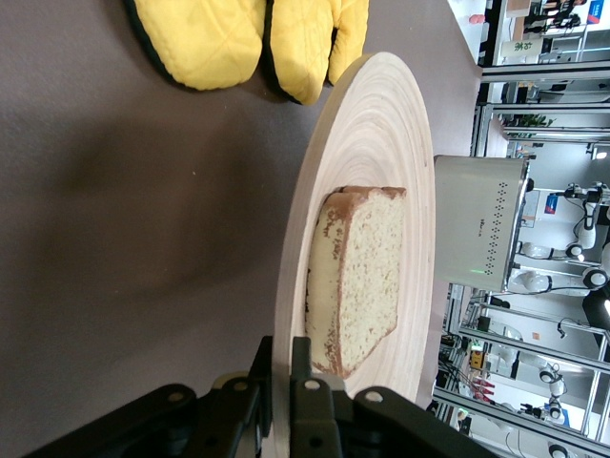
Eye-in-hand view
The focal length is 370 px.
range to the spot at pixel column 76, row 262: 16.3cm.
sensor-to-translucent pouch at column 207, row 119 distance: Not in the image.
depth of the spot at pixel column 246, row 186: 25.8cm.
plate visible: Yes.
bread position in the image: column 367, row 277
